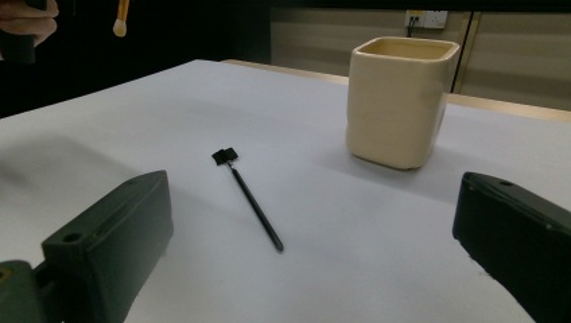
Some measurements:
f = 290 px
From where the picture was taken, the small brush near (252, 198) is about 26.4 cm away.
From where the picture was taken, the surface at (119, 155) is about 35.1 cm away.
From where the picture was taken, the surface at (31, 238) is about 24.2 cm away.
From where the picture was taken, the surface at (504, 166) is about 29.1 cm away.
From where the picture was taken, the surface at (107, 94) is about 53.8 cm away.
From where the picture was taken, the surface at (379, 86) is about 25.6 cm away.
